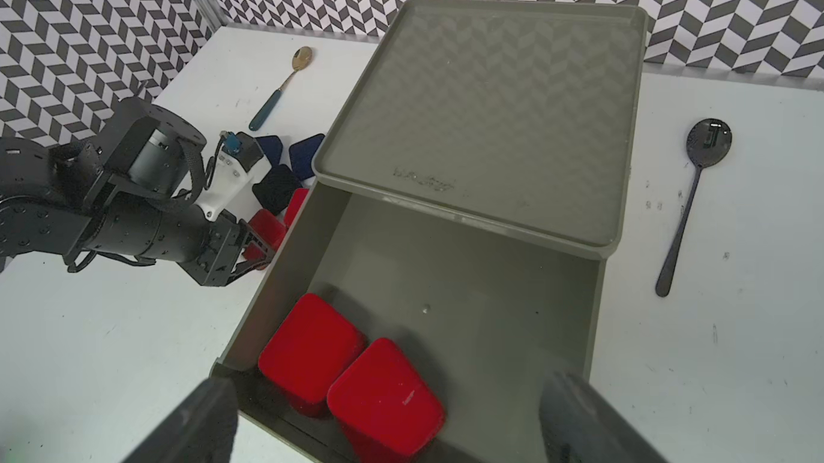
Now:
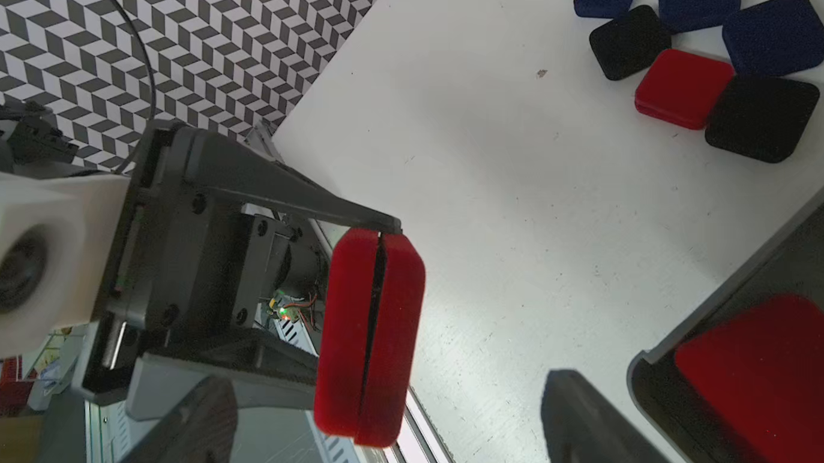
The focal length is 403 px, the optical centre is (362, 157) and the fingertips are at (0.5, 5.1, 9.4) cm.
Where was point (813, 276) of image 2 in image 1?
[322, 281]
